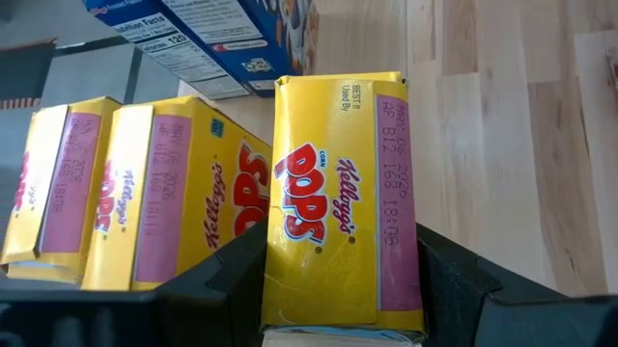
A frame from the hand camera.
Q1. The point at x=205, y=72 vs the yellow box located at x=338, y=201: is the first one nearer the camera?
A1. no

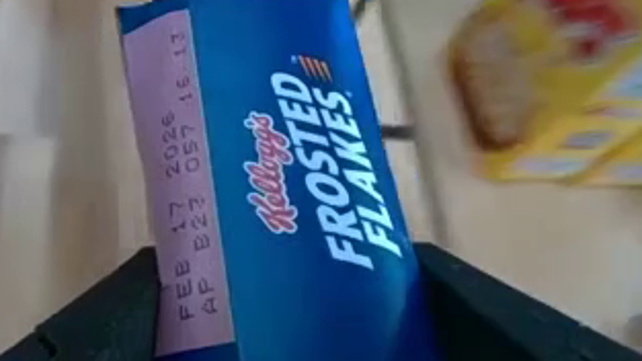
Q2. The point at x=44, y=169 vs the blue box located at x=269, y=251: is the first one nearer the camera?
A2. no

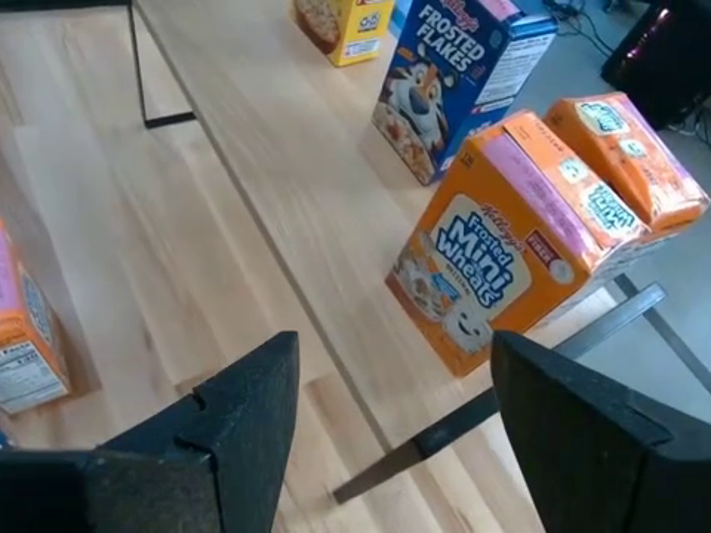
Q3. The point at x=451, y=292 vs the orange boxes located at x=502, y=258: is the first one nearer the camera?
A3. no

